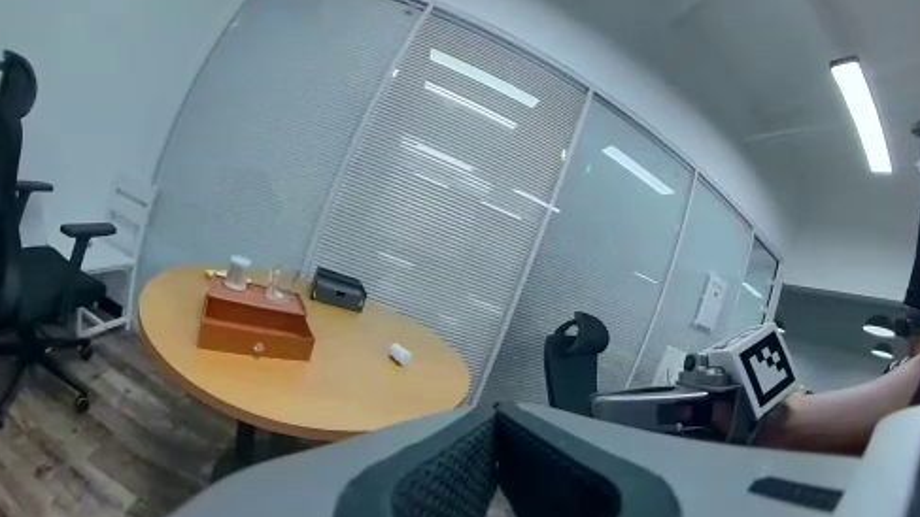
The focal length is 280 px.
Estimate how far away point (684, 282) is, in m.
1.942
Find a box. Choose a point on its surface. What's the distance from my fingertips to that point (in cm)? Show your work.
Where the fingertips would meet: pixel (506, 386), depth ≈ 11.0 cm
Box: pixel (339, 289), depth ≈ 101.9 cm
Ahead = object depth - fingertip depth = 101.9 - 11.0 = 90.9 cm
Right of the fingertips ≈ -57.3 cm
Down from the fingertips ≈ 7.5 cm
Straight-line distance = sqrt(ahead^2 + right^2 + down^2) = sqrt(90.9^2 + (-57.3)^2 + 7.5^2) = 107.7 cm
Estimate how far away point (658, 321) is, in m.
1.888
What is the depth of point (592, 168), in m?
1.664
